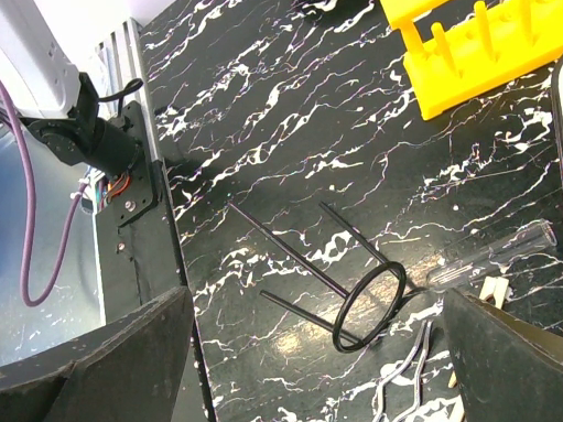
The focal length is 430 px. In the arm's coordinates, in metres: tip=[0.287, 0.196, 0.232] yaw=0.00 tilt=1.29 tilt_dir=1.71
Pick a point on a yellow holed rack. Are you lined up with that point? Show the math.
Yellow holed rack: pixel (513, 38)
Spot straight below the gripper: (442, 362)
Offset right in the picture ≈ 0.096 m
Offset up in the picture ≈ 0.269 m
Picture right, in the arm's axes = (cos(yaw), sin(yaw)) = (cos(0.00), sin(0.00)) = (1.000, 0.000)
Picture up, in the arm's axes = (-sin(yaw), cos(yaw)) = (0.000, 1.000)
Move = offset right × picture right + offset up × picture up = 0.096 × (1.000, 0.000) + 0.269 × (0.000, 1.000) = (0.096, 0.269) m
New position = tip + move = (0.287, 0.196) + (0.096, 0.269) = (0.383, 0.465) m
Length of the move = √(0.096² + 0.269²) = 0.286 m
Lined up (within 0.02 m)? 0.286 ≥ 0.02, so no
